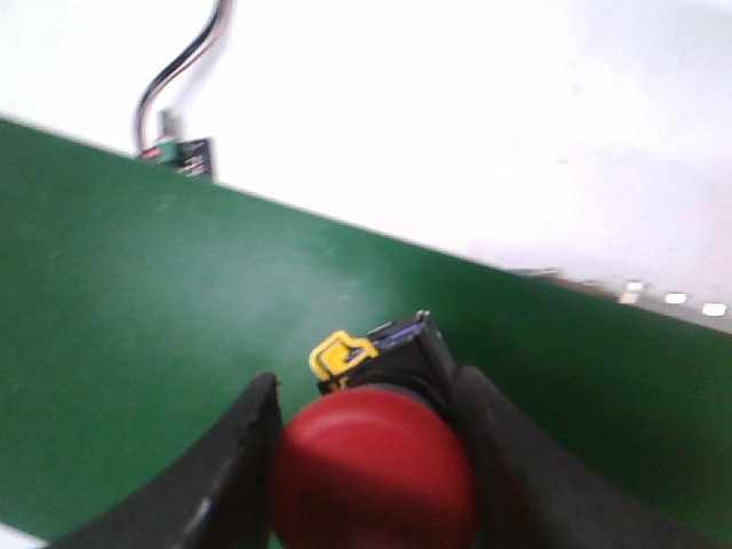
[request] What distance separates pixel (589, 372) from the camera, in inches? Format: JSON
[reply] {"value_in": 7.8}
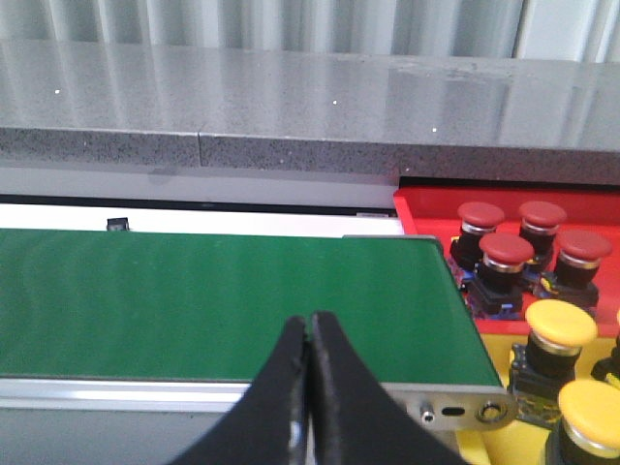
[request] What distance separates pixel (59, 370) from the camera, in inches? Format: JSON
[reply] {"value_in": 9.8}
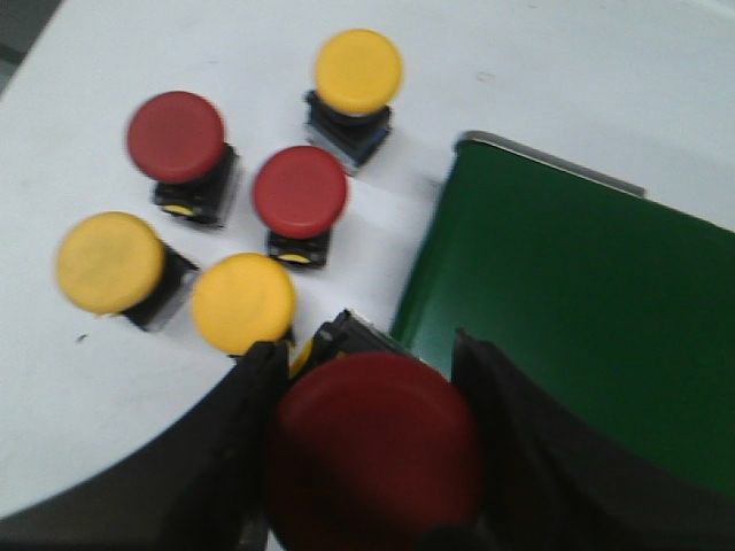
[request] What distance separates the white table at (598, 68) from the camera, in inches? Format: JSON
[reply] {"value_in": 13.1}
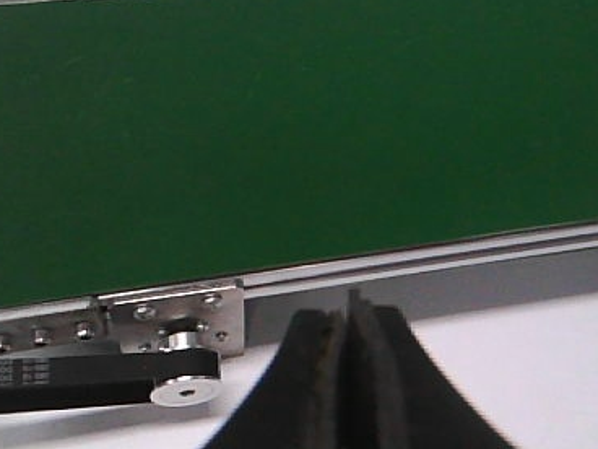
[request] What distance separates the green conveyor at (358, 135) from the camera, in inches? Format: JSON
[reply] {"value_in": 13.1}
